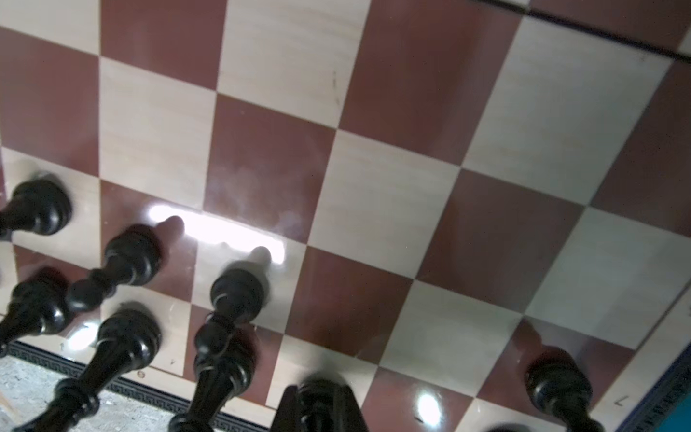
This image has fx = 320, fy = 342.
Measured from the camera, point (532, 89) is 7.5 cm away.
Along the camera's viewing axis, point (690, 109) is 7.5 cm out.
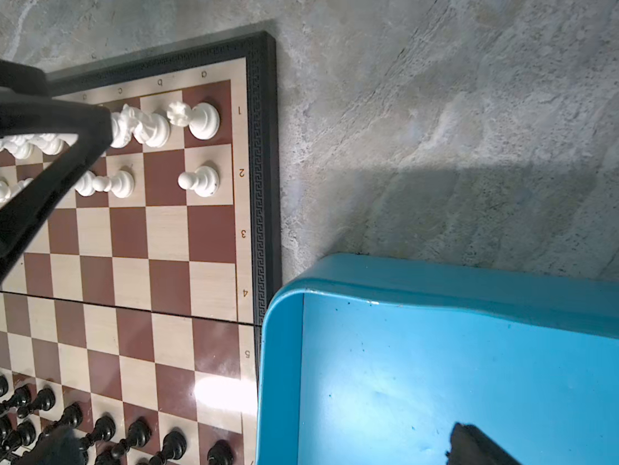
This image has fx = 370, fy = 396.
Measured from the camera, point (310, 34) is 19.6 cm away.
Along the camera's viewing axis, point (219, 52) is 19.8 cm out.
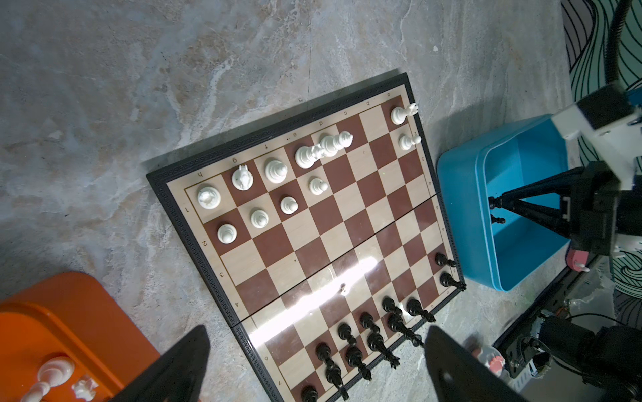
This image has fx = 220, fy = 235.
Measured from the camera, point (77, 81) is 17.4 cm away.
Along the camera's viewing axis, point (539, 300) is 43.5 cm out.
